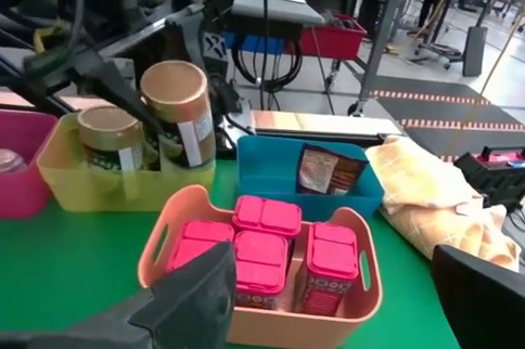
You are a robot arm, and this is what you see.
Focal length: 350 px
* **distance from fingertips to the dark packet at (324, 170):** 0.334 m
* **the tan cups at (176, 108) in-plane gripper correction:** 0.129 m to the left / 0.020 m up
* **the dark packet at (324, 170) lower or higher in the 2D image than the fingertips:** higher
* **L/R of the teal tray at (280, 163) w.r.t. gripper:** left
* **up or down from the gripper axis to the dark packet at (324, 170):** down
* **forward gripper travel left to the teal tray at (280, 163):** 0.409 m
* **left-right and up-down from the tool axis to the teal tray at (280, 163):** 0.050 m to the left / 0.080 m down
